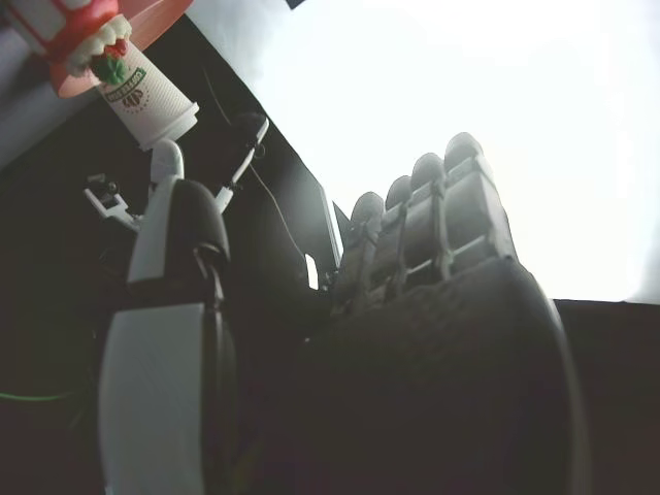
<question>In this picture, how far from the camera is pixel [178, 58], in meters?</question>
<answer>0.750 m, roughly.</answer>
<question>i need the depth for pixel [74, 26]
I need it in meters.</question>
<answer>0.207 m or so.</answer>
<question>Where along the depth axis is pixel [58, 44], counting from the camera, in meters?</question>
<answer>It's about 0.210 m away.</answer>
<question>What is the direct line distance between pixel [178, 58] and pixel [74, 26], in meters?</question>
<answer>About 0.660 m, straight-line.</answer>
